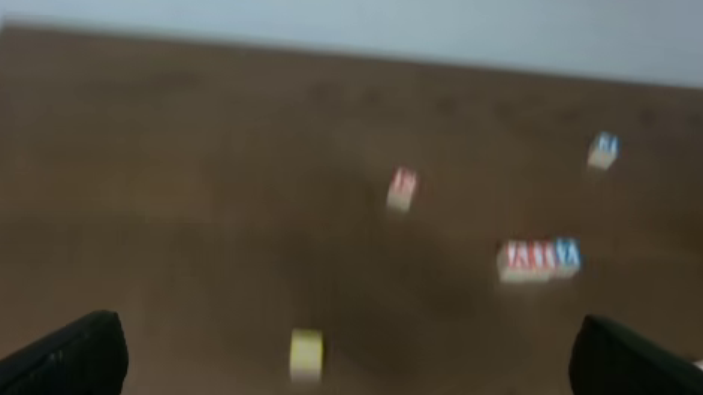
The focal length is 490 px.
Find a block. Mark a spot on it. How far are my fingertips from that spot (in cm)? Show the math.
Where the fingertips would meet: at (339, 337), depth ≈ 9.5 cm
Block: at (605, 148), depth ≈ 68.1 cm
Ahead = object depth − fingertip depth = 68.1 − 9.5 = 58.6 cm
Right of the fingertips ≈ 36.8 cm
Down from the fingertips ≈ -5.7 cm
Total distance = √(ahead² + right² + down²) = √(58.6² + 36.8² + (-5.7)²) = 69.4 cm
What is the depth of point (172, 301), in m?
0.527
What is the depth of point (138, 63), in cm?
75.1
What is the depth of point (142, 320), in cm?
51.1
